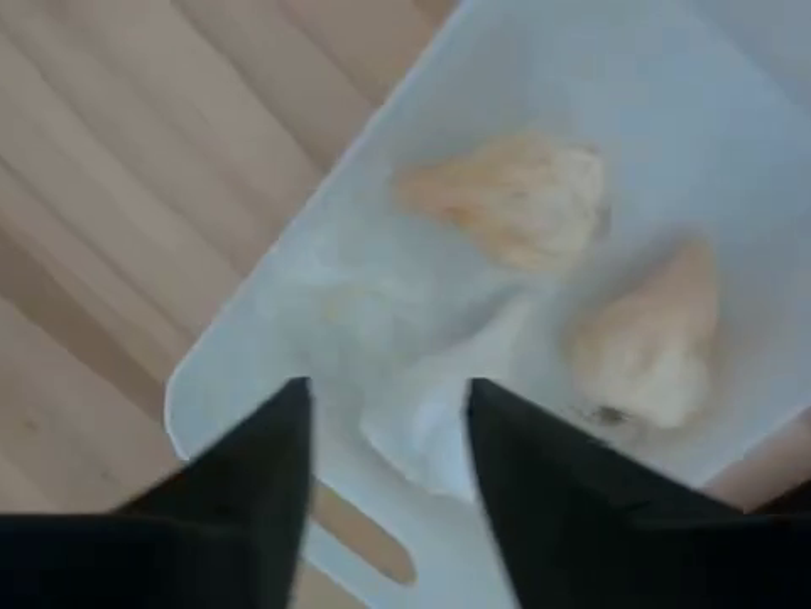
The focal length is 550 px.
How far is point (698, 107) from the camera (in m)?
0.175
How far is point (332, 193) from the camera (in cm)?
20.2
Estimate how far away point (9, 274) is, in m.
0.234
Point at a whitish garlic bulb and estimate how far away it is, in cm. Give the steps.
Pixel: (639, 347)
Opposite edges: (593, 401), (717, 307)
Apparent size = sqrt((717 - 593)^2 + (401 - 307)^2) = 156 px
Physical size ≈ 4.5 cm
Depth = focal length * physical size / apparent size = 550 * 4.5 / 156 = 15.9 cm
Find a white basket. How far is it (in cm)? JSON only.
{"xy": [715, 90], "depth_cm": 17.3}
